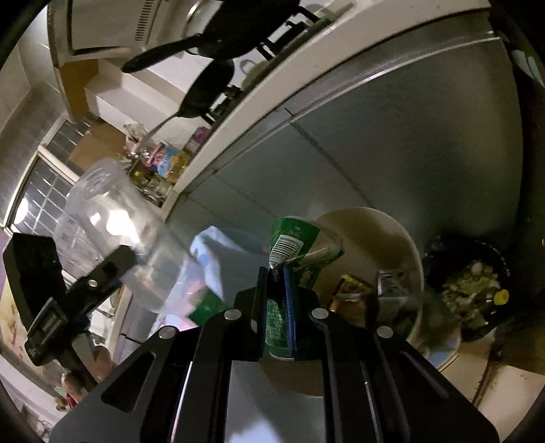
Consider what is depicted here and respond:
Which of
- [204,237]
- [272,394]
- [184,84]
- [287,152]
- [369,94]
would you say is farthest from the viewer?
[184,84]

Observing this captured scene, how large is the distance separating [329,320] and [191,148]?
1241mm

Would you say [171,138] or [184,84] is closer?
[184,84]

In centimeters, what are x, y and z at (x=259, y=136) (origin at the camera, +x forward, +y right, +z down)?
(40.0, -2.7, -17.1)

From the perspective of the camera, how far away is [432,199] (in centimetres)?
32.4

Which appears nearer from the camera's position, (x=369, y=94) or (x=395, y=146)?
(x=369, y=94)

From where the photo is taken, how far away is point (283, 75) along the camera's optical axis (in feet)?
0.790

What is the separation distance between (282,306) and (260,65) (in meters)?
0.953

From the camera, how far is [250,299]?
9.5 centimetres

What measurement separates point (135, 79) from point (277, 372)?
58.22 inches

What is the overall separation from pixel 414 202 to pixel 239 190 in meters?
0.512

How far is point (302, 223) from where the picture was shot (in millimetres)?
139

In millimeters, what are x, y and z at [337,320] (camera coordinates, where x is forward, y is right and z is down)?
(76, 26, 41)

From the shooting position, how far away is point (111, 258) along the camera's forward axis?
0.395 feet

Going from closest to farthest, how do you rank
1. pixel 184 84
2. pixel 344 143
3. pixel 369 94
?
pixel 369 94 → pixel 344 143 → pixel 184 84

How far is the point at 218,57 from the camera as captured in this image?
1.316 ft

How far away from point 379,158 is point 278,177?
258 millimetres

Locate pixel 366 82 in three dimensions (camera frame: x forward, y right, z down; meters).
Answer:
(0.205, 0.119, -0.178)

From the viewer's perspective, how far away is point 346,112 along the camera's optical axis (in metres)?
0.264

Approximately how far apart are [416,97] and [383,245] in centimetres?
19.8

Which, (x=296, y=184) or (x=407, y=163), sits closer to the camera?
(x=407, y=163)

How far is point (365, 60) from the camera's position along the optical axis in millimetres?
176

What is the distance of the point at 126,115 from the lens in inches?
37.97
